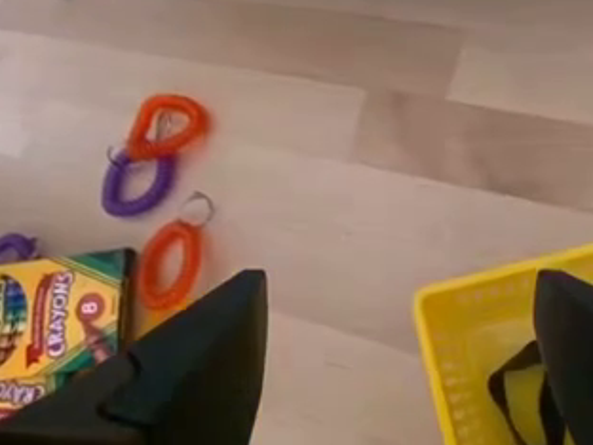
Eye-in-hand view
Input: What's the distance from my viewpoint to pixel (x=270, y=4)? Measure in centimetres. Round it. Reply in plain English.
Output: The estimated depth of pixel (x=270, y=4) from the camera is 41 cm.
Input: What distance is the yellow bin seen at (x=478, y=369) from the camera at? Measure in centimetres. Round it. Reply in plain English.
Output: Along the camera's viewing axis, the yellow bin seen at (x=478, y=369) is 31 cm out.
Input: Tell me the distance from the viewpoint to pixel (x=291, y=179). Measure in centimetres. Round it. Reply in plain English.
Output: Seen from the camera, pixel (x=291, y=179) lies at a depth of 37 cm.
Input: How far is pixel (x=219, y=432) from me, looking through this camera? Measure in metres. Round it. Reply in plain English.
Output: Pixel (x=219, y=432) appears at a camera distance of 0.08 m.
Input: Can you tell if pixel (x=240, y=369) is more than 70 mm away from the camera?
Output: yes
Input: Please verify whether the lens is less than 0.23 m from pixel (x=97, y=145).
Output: no
